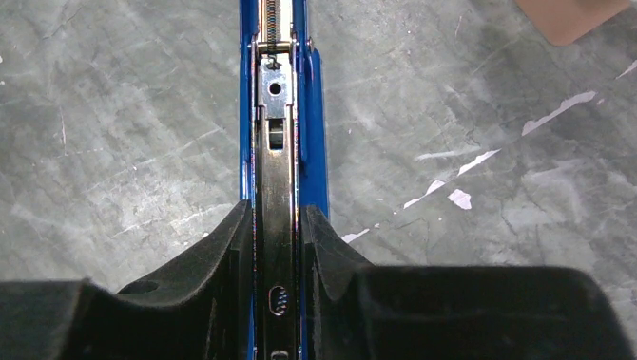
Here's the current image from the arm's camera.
(1) What's the depth of point (569, 56) in this frame? Use mm.
Solution: 159
(2) Tell me the distance from the camera to point (453, 327). Use mm.
Solution: 33
(3) How much distance separates the camera from point (225, 180)? Use mm.
Solution: 167
